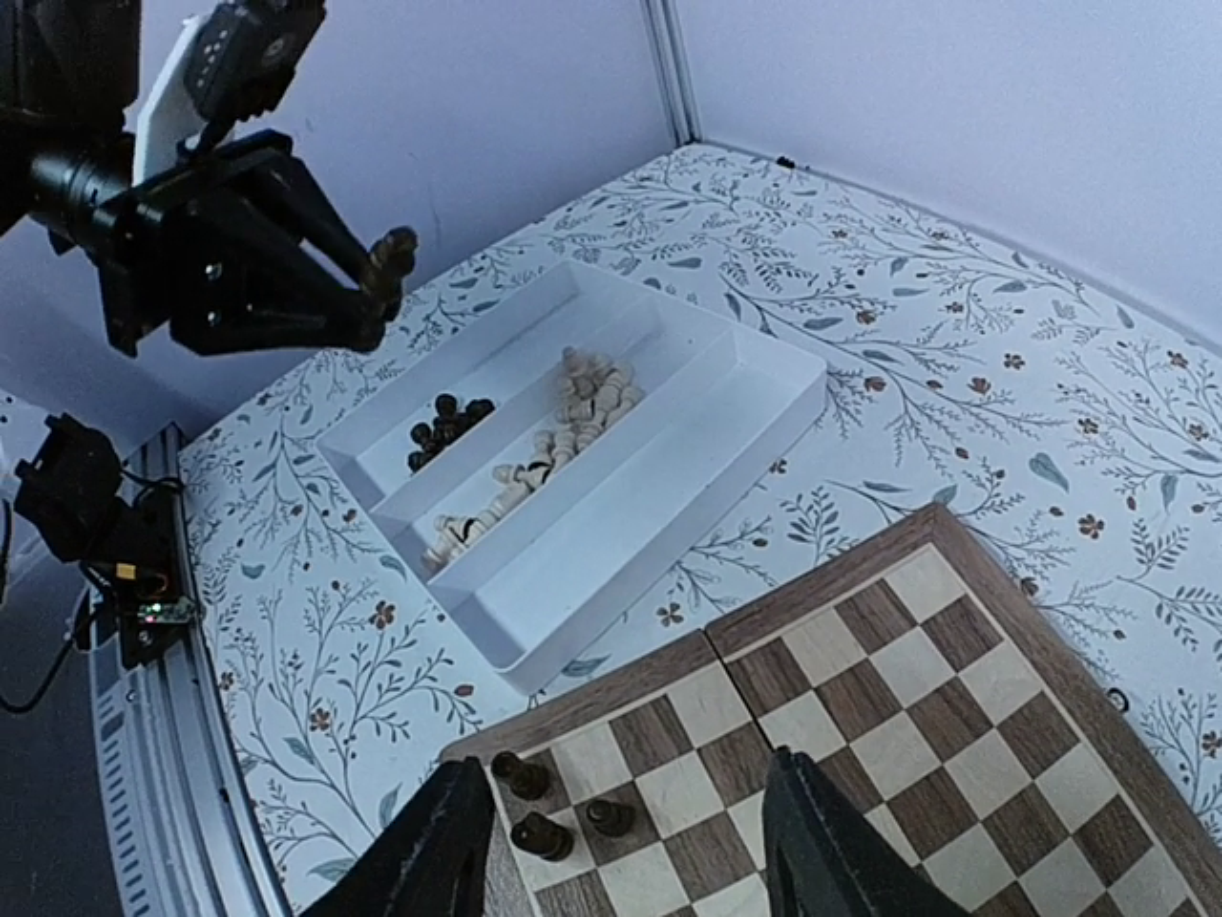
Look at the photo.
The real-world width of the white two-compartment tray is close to 26.6cm.
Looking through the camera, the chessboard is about 26.3cm away.
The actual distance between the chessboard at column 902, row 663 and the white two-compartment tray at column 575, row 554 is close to 19.2cm.
